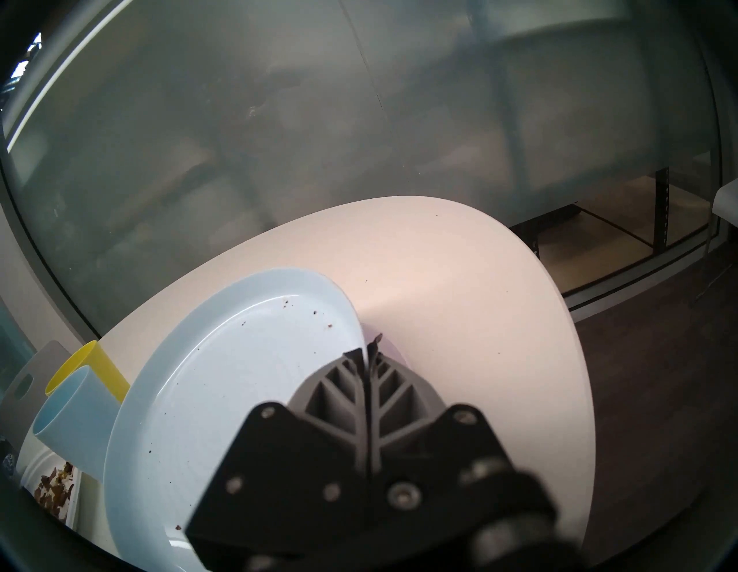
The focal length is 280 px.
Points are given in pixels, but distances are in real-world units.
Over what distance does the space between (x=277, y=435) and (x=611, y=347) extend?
118.7cm

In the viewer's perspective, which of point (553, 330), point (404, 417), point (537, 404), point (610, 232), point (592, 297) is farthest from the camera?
point (610, 232)

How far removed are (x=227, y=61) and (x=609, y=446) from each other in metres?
1.407

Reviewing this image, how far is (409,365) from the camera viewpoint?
0.582ft

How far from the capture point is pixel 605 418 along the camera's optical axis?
68.3 cm

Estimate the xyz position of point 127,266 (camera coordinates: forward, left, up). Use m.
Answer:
(0.862, 0.819, 0.046)

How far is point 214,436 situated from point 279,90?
731mm

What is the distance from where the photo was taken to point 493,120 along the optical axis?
0.664 meters

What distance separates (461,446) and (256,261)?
538 mm

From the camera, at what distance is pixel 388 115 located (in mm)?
662

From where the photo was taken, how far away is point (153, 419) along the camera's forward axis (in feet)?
0.647

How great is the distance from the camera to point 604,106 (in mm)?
622

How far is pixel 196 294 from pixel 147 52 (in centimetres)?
65.5

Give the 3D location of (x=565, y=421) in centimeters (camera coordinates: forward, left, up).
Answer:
(11.2, -9.1, -6.4)

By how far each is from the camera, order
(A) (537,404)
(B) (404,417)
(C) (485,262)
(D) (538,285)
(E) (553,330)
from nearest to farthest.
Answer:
1. (B) (404,417)
2. (A) (537,404)
3. (E) (553,330)
4. (D) (538,285)
5. (C) (485,262)

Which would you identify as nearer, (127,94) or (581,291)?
(127,94)

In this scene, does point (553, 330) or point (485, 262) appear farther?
point (485, 262)

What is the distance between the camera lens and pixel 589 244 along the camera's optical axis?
1.187 meters

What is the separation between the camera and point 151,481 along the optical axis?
157 mm

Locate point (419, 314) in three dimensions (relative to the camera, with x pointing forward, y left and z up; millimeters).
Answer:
(216, -42, -27)

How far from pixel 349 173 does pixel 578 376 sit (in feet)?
2.328

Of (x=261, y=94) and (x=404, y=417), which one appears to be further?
(x=261, y=94)

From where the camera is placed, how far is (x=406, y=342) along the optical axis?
0.646 feet
